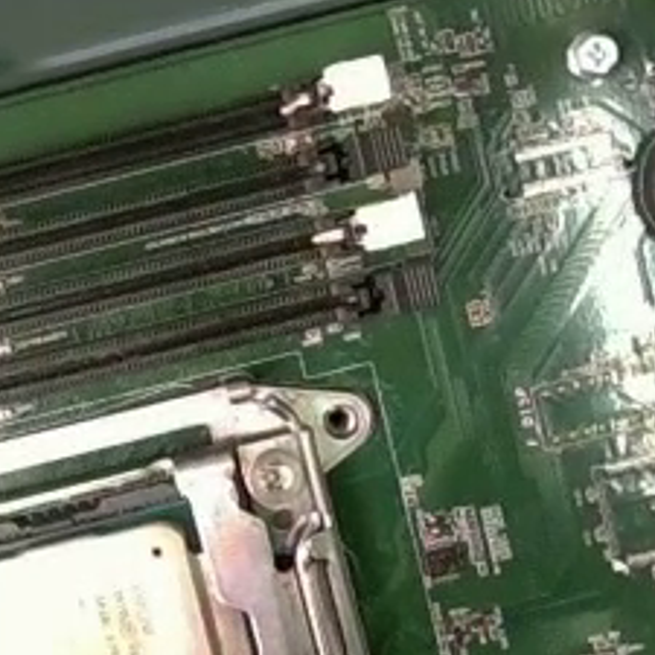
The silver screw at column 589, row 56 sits 18.1 centimetres from the camera.
